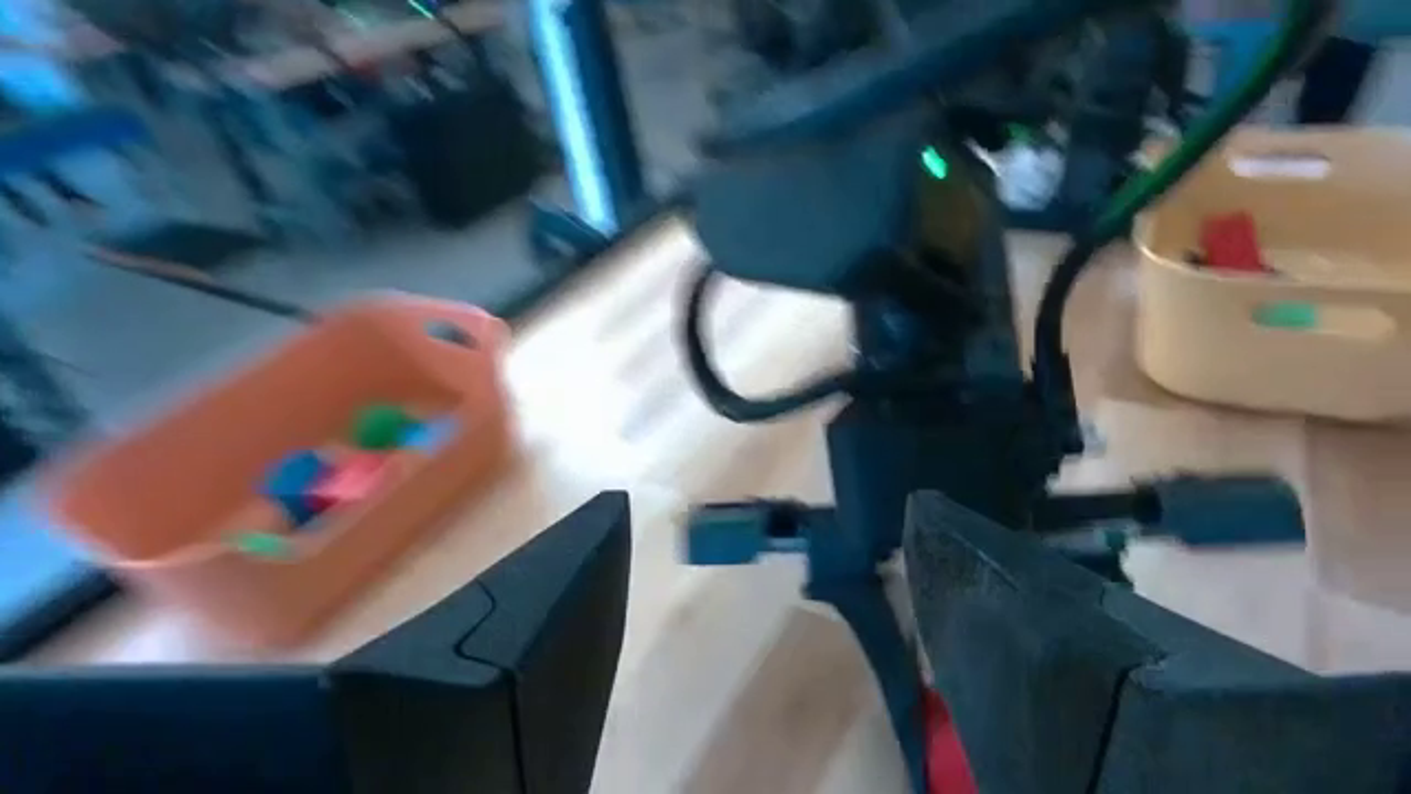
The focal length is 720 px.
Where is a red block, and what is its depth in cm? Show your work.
Pixel: (325, 492)
Endpoints: (317, 511), (379, 455)
Apparent span = √((379 − 317)² + (511 − 455)²) = 84 px
Real span ≈ 4.5 cm
Depth = focal length × real span / apparent span = 720 × 4.5 / 84 = 38.6 cm
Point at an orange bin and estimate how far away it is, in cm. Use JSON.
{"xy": [159, 488], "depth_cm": 37.4}
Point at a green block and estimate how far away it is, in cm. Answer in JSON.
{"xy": [380, 428], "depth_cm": 42.6}
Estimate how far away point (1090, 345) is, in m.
0.423
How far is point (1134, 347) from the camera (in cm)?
41.4
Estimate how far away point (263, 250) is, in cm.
371.2
